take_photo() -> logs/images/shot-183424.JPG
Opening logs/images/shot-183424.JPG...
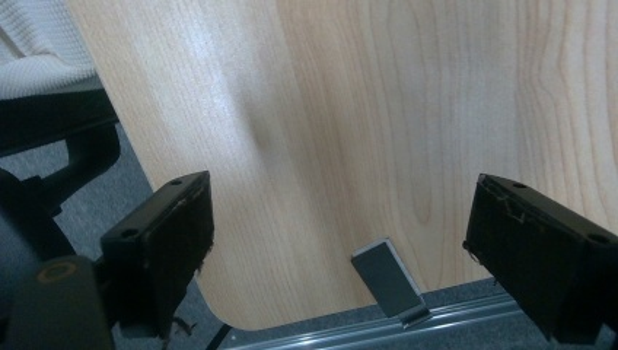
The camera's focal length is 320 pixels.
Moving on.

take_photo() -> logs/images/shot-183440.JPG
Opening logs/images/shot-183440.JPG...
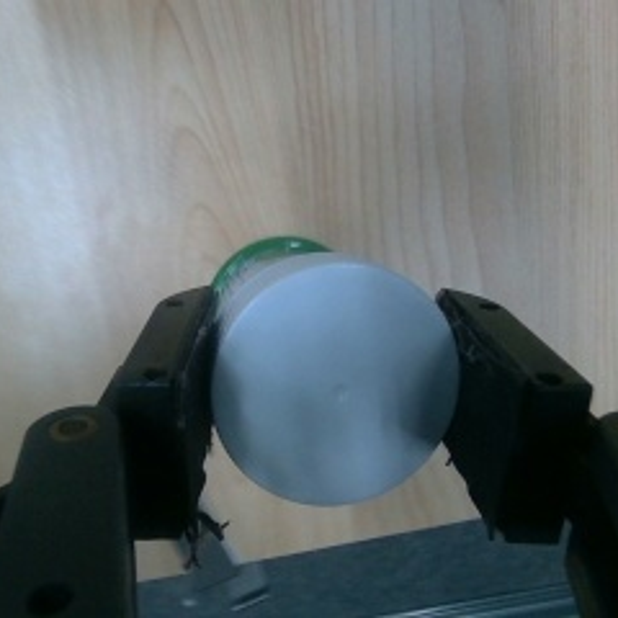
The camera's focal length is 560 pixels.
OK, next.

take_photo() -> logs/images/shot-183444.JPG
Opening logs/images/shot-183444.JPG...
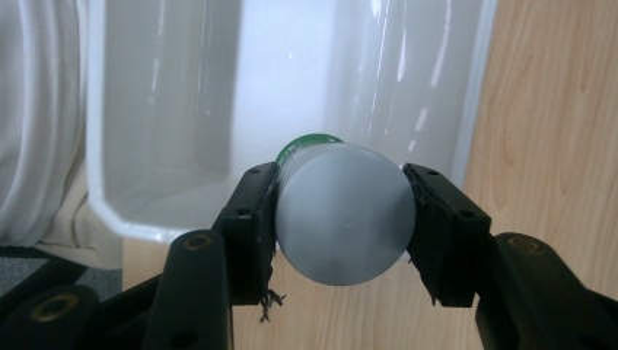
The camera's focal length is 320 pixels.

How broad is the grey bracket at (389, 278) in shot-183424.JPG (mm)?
21
